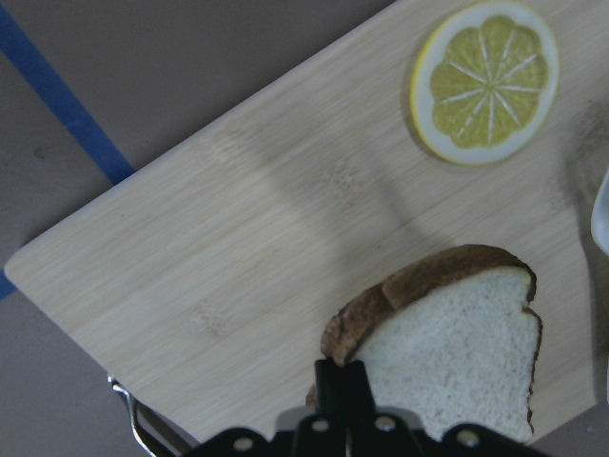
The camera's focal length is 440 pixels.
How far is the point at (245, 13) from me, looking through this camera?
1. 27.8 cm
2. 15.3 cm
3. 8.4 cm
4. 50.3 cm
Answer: 2. 15.3 cm
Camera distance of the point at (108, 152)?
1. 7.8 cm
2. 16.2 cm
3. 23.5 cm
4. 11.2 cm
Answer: 2. 16.2 cm
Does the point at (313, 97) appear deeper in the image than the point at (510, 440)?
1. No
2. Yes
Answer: 2. Yes
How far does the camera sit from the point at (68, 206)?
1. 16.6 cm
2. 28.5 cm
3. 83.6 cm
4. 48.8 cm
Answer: 1. 16.6 cm
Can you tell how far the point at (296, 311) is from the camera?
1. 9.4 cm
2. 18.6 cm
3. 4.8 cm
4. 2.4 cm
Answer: 2. 18.6 cm
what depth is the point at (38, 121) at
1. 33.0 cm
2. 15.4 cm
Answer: 2. 15.4 cm
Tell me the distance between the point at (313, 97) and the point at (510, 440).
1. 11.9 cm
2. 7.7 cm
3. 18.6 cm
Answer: 1. 11.9 cm
